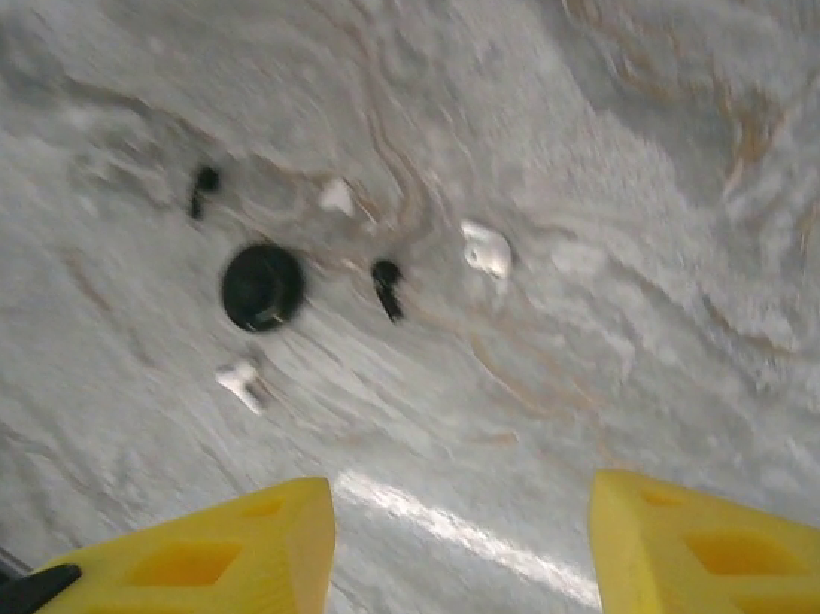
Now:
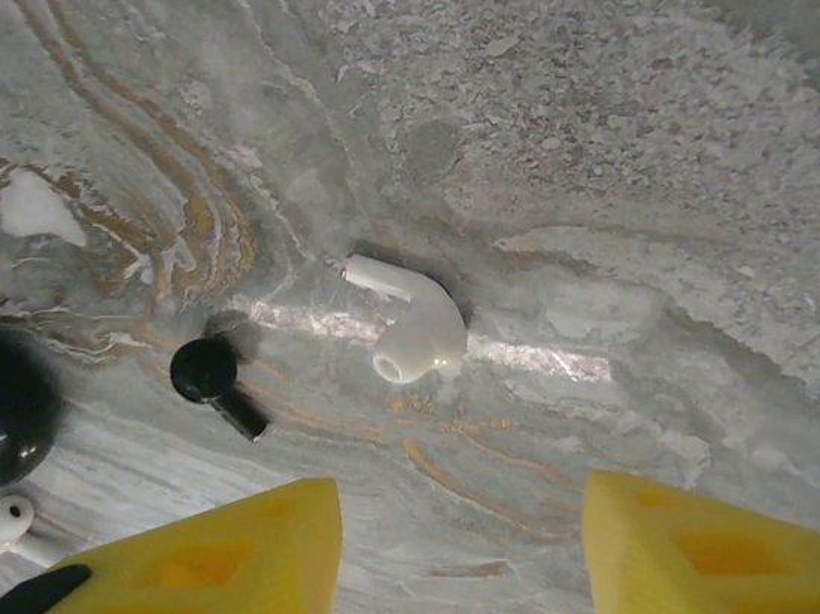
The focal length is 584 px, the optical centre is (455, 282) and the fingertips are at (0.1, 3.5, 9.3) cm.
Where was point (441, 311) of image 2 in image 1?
[501, 250]
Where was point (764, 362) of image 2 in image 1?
[660, 293]
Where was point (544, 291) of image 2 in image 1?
[552, 246]
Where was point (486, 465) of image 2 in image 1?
[511, 354]
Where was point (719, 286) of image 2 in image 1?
[635, 247]
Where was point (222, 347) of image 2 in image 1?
[393, 268]
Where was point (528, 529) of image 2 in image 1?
[530, 405]
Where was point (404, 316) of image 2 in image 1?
[483, 251]
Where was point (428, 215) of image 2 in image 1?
[505, 206]
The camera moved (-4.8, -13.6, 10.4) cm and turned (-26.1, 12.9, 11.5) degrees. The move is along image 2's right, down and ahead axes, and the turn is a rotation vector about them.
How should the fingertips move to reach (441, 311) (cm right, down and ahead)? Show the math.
Same point in image 1: (501, 250)
Lens distortion: small
Without the rotation = (501, 250) rotated by (26.1, -12.9, -11.5) degrees = (326, -42)
Parallax in y = -42 − 311 = -353 px
Pixels from centre = -42 − 282 = -324 px
Depth = (focal length × move down − pixels from centre × move ahead) / parallax = (584 × (-13.6) − (-324) × 10.4) / (-353) = (-7942.4 − (-3369.6)) / (-353) = -4572.8 / (-353) = 13.0 cm
Right of the camera = (x − centre x) × depth / focal length = (441 − 455) × 13.0 / 584 = -0.3 cm
Down from the camera = (y − centre y) × depth / focal length = (311 − 282) × 13.0 / 584 = 0.6 cm
Offset = (right, down, depth) − fingertips = (-0.3, 0.6, 13.0) − (0.1, 3.5, 9.3) = (-0.4, -2.9, 3.7) cm
Would closing now pinch that exact spot? no
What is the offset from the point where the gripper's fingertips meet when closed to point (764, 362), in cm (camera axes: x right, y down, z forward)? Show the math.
Same point in image 1: (660, 293)
Lens distortion: small
Without the rotation = (660, 293) rotated by (26.1, -12.9, -11.5) degrees = (504, -15)
Parallax in y = -15 − 362 = -377 px
Pixels from centre = -15 − 282 = -297 px
Depth = (focal length × move down − pixels from centre × move ahead) / parallax = (584 × (-13.6) − (-297) × 10.4) / (-377) = (-7942.4 − (-3088.8)) / (-377) = -4853.6 / (-377) = 12.9 cm
Right of the camera = (x − centre x) × depth / focal length = (764 − 455) × 12.9 / 584 = 6.8 cm
Down from the camera = (y − centre y) × depth / focal length = (362 − 282) × 12.9 / 584 = 1.8 cm
Offset = (right, down, depth) − fingertips = (6.8, 1.8, 12.9) − (0.1, 3.5, 9.3) = (6.7, -1.7, 3.6) cm
Would closing now pinch that exact spot? no
